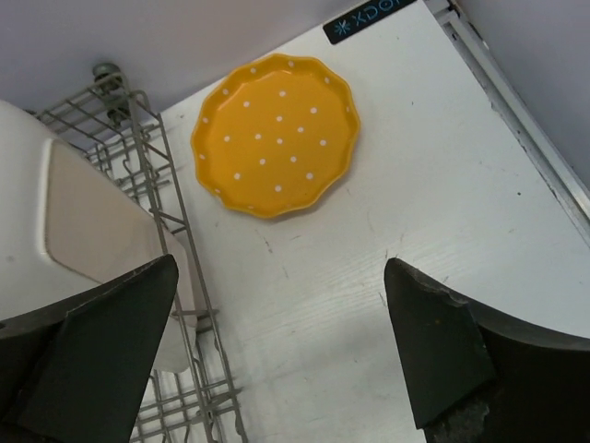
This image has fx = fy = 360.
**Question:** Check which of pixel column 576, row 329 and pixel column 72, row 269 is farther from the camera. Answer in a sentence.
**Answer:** Ranking pixel column 576, row 329 and pixel column 72, row 269 by depth, the farther comes out as pixel column 576, row 329.

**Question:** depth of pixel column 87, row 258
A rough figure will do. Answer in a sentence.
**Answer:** From the lens, pixel column 87, row 258 is about 22 centimetres away.

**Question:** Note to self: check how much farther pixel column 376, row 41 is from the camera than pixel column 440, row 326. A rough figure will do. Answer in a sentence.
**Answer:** Depth-wise, pixel column 376, row 41 exceeds pixel column 440, row 326 by 33 centimetres.

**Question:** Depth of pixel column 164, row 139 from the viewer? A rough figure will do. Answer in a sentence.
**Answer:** Pixel column 164, row 139 is at a depth of 45 centimetres.

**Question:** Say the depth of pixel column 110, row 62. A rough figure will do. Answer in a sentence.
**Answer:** The distance between the lens and pixel column 110, row 62 is 40 centimetres.

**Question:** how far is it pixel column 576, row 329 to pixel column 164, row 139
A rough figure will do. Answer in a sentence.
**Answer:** The distance from pixel column 576, row 329 to pixel column 164, row 139 is 48 centimetres.

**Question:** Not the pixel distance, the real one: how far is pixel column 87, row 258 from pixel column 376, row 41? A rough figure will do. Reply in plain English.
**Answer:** Straight-line distance, pixel column 87, row 258 to pixel column 376, row 41: 38 centimetres.

